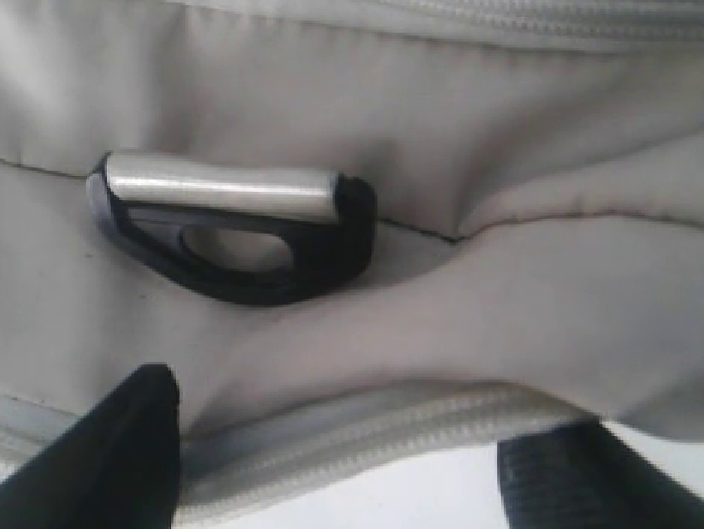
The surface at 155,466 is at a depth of 105mm.
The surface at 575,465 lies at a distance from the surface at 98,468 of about 56mm.
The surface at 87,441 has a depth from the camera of 92mm.
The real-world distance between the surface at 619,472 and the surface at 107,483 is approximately 59mm.
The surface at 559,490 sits 97mm from the camera.
